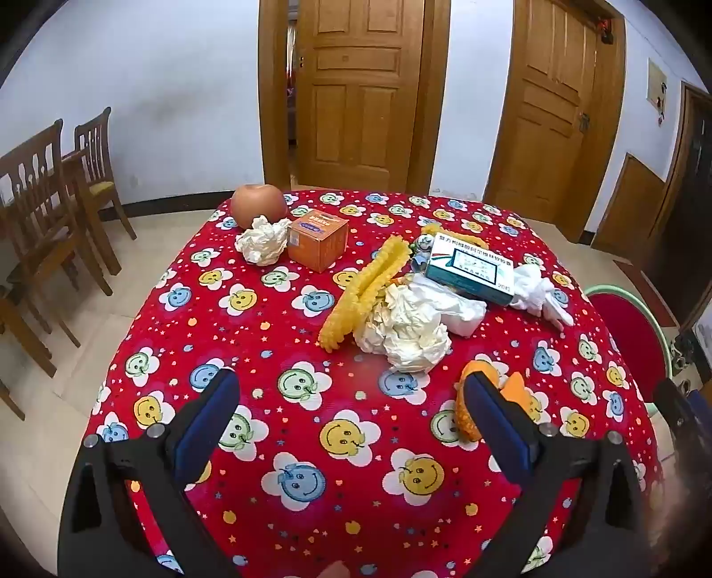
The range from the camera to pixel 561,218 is 1.65 meters.
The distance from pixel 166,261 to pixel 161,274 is 0.11 meters.
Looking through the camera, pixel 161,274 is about 1.14 meters away.
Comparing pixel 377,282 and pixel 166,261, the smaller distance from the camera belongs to pixel 377,282.
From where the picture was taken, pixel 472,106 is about 1.10 meters away.
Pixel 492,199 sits 1.47 meters from the camera.
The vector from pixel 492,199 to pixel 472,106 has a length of 0.60 meters.
